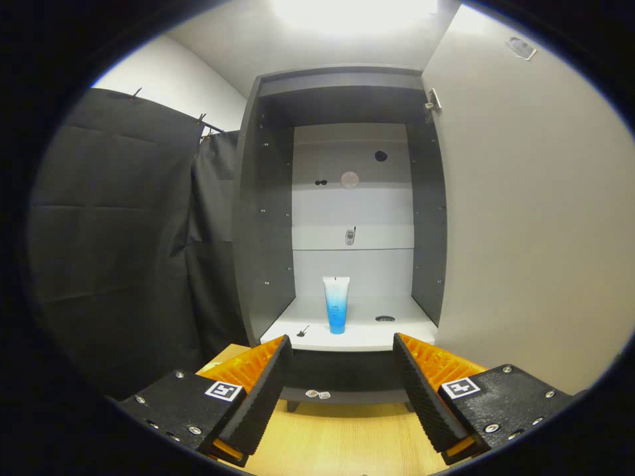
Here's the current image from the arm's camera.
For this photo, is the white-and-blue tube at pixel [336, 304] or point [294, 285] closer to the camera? The white-and-blue tube at pixel [336, 304].
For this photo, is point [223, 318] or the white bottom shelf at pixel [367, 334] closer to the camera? The white bottom shelf at pixel [367, 334].
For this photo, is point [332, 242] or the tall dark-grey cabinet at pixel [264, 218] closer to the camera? The tall dark-grey cabinet at pixel [264, 218].
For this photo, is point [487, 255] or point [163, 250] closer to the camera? Point [487, 255].
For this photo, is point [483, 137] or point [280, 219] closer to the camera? Point [483, 137].
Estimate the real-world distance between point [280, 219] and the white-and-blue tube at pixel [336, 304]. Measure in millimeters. 276 mm.
